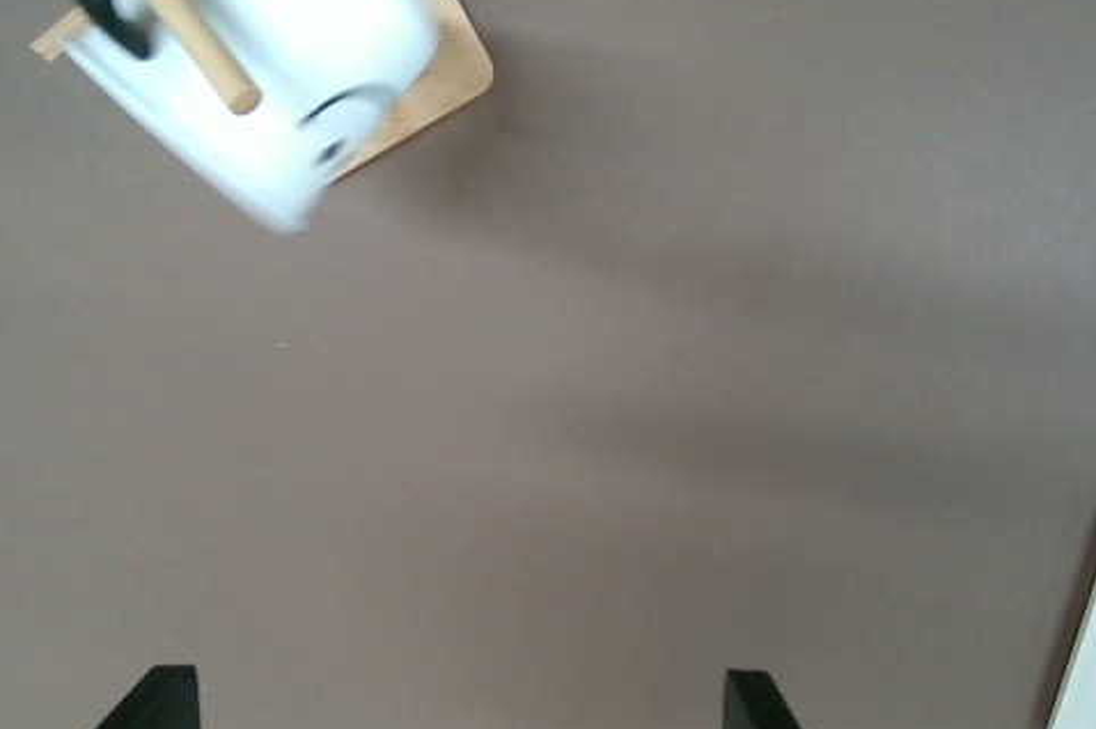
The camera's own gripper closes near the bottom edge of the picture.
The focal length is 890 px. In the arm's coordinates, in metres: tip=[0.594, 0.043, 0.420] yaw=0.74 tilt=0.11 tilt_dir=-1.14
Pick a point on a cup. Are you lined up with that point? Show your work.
Cup: pixel (271, 40)
Going straight down, the gripper lands at: (524, 350)
Offset right in the picture ≈ -0.065 m
Offset up in the picture ≈ 0.144 m
Picture right, in the arm's axes = (cos(yaw), sin(yaw)) = (cos(0.74), sin(0.74)) = (0.738, 0.674)
Picture up, in the arm's axes = (-sin(yaw), cos(yaw)) = (-0.674, 0.738)
Move = offset right · picture right + offset up · picture up = -0.065 · (0.738, 0.674) + 0.144 · (-0.674, 0.738) = (-0.145, 0.062) m
New position = tip + move = (0.594, 0.043) + (-0.145, 0.062) = (0.449, 0.105) m
Length of the move = √((-0.145)² + 0.062²) = 0.158 m
Lined up (within 0.02 m)? 0.158 ≥ 0.02, so no
